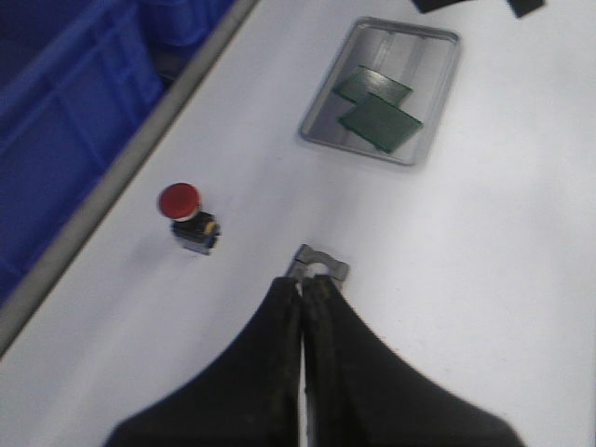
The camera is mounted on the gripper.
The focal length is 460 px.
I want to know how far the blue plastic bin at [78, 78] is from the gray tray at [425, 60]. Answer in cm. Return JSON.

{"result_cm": 41.4}

